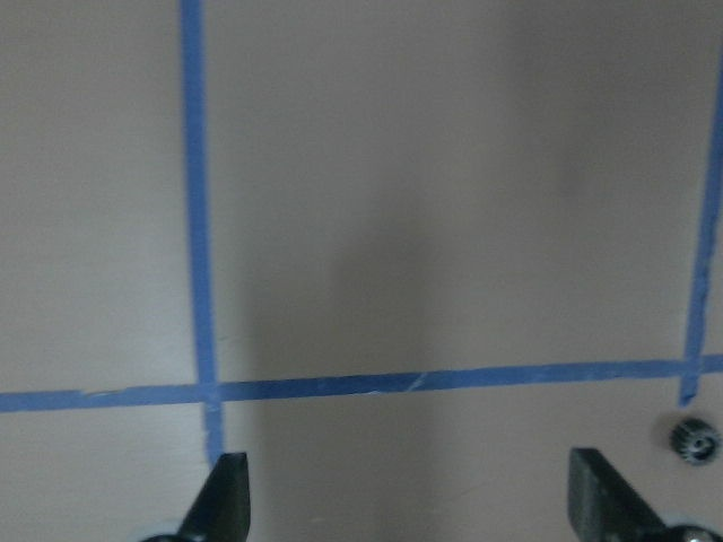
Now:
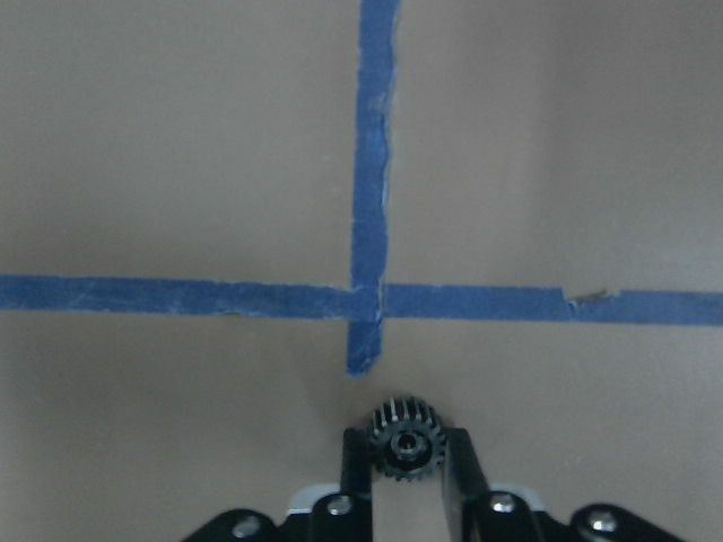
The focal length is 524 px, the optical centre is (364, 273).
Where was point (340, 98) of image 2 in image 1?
[683, 262]
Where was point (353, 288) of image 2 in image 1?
[684, 359]
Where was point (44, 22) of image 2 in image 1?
[535, 236]
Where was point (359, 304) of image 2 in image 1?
[687, 367]
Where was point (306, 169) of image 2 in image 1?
[663, 299]
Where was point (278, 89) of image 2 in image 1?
[651, 260]
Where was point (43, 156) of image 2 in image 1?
[526, 302]
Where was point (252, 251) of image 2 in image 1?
[631, 343]
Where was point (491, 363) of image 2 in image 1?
out of view
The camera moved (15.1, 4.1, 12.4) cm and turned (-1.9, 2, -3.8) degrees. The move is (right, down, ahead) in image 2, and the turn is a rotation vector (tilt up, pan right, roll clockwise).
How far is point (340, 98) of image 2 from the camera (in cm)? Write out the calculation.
Match in image 1: (683, 262)
Lens distortion: small
With the camera's turn undone = (683, 262) rotated by (1.9, -2, 3.8) degrees = (659, 265)
Parallax in x = 659 - 340 = 319 px
Pixels from centre = 659 - 364 = 295 px
Depth = (focal length * move right - pixels from centre * move ahead) / parallax = (524 * 15.1 - 295 * 12.4) / 319 = (7912.4 - 3658) / 319 = 4254.4 / 319 = 13.3 cm
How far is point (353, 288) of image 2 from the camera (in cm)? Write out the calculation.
Match in image 1: (684, 359)
Lens distortion: small
With the camera's turn undone = (684, 359) rotated by (1.9, -2, 3.8) degrees = (652, 360)
Parallax in x = 652 - 353 = 299 px
Pixels from centre = 652 - 364 = 288 px
Depth = (focal length * move right - pixels from centre * move ahead) / parallax = (524 * 15.1 - 288 * 12.4) / 299 = (7912.4 - 3571.2) / 299 = 4341.2 / 299 = 14.5 cm
